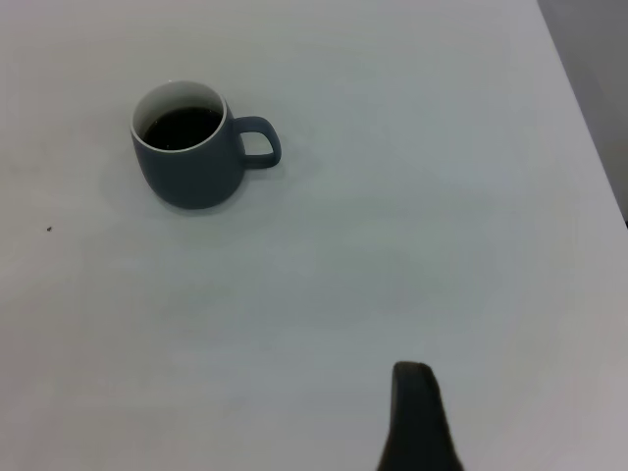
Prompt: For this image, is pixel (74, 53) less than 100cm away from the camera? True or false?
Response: True

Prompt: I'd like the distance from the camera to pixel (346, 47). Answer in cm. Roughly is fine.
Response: Around 66cm

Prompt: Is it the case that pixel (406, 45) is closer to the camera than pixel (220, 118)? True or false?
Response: False

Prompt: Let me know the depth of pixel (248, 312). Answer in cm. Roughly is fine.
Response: Around 51cm

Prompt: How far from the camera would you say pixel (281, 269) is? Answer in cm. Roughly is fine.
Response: Around 53cm

